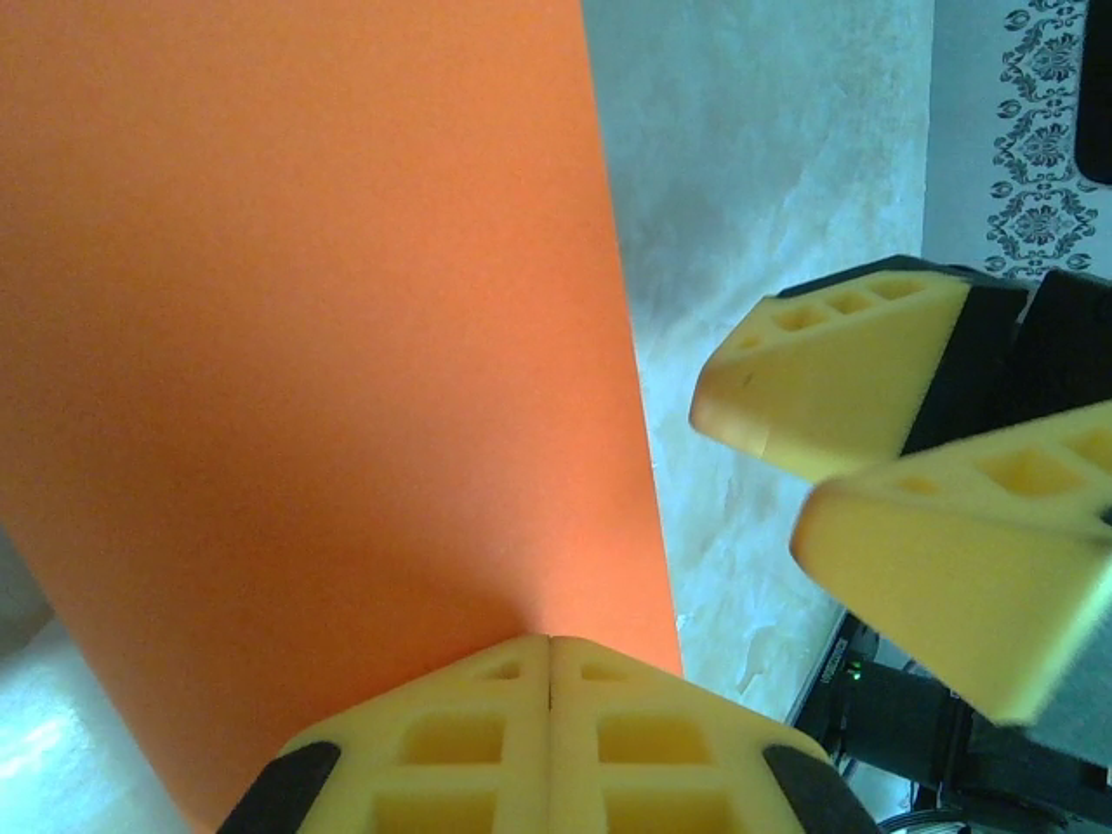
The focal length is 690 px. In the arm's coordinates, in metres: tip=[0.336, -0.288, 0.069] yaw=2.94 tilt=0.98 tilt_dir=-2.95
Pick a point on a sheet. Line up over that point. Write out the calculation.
Sheet: pixel (315, 313)
Going straight down, the gripper lands at: (315, 586)
Error right in the image ≈ -0.021 m
Error up in the image ≈ 0.049 m
Image right, in the arm's axes = (cos(yaw), sin(yaw)) = (cos(2.94), sin(2.94)) = (-0.980, 0.200)
Image up, in the arm's axes = (-sin(yaw), cos(yaw)) = (-0.200, -0.980)
Move = error right × image right + error up × image up = -0.021 × (-0.980, 0.200) + 0.049 × (-0.200, -0.980) = (0.011, -0.052) m
Target = tip + move = (0.336, -0.288) + (0.011, -0.052) = (0.347, -0.340) m
Distance to move = √(0.011² + (-0.052)²) = 0.053 m
Lined up already (within 0.02 m)? 0.053 ≥ 0.02, so no
